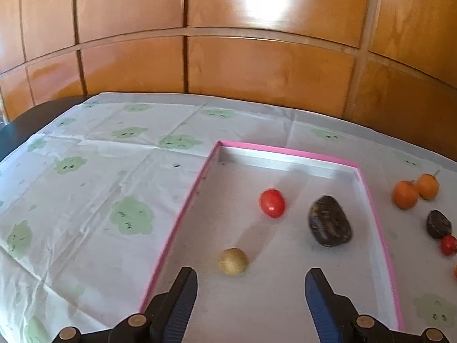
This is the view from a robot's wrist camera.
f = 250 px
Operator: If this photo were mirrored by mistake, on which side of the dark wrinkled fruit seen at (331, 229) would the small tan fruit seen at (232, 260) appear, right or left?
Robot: right
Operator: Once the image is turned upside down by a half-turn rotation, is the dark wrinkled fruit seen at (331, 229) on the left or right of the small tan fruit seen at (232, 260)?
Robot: left
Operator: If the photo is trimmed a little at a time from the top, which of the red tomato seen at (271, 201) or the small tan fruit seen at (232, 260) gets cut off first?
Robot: the red tomato
